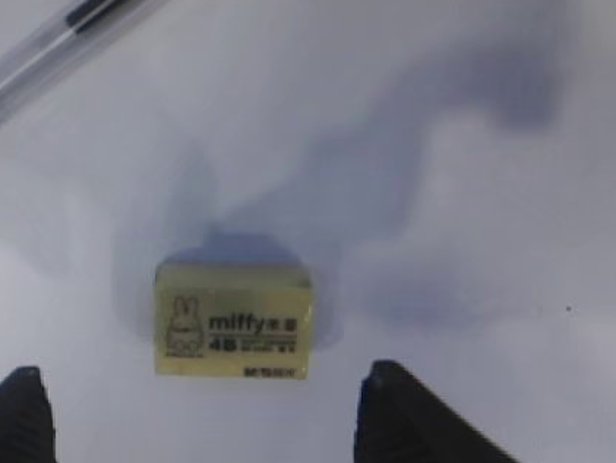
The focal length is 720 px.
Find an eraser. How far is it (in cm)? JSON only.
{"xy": [233, 323], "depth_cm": 14.4}
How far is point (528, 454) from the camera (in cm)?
16.4
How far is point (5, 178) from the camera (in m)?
0.149
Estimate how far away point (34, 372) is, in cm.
11.5
